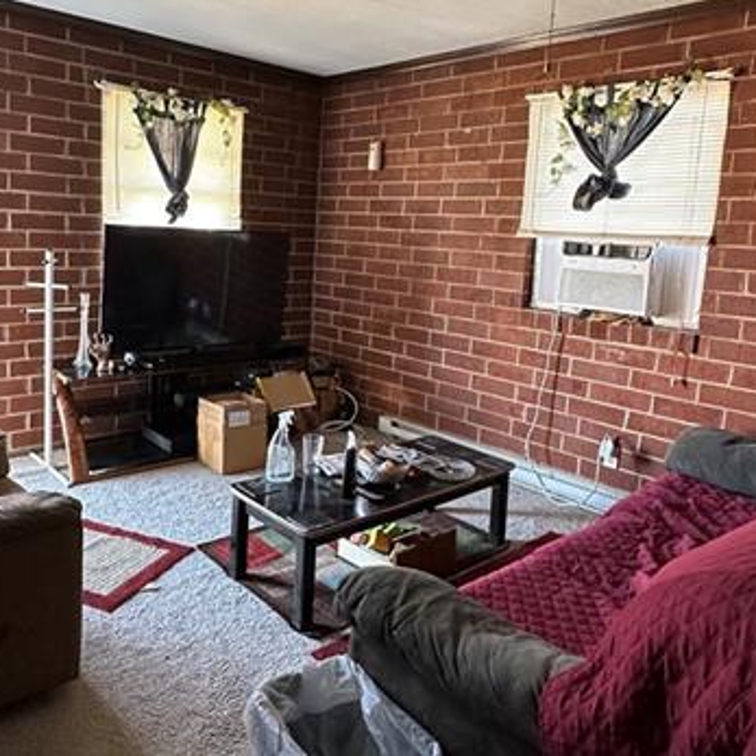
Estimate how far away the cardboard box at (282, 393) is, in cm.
404.7
